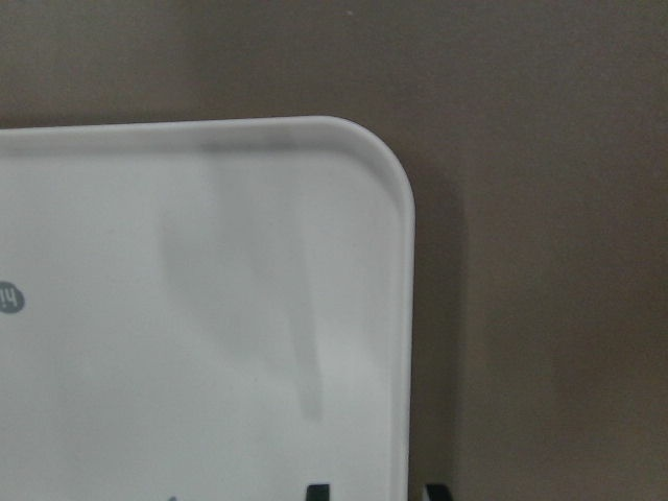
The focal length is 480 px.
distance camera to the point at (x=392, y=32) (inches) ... 6.7
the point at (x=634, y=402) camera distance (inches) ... 6.5
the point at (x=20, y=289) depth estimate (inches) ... 8.7
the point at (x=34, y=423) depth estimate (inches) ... 9.1
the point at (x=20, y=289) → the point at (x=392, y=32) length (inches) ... 7.8
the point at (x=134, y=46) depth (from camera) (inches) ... 7.9
